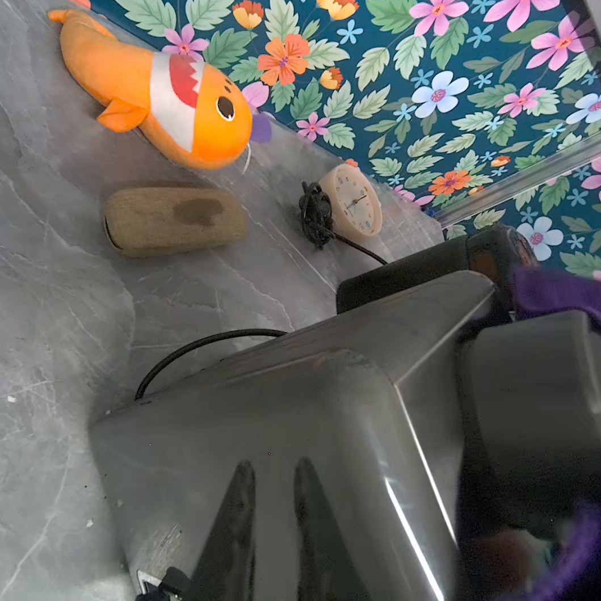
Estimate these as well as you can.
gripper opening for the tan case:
2.6 inches.
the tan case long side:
6.0 inches.
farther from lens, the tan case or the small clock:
The small clock.
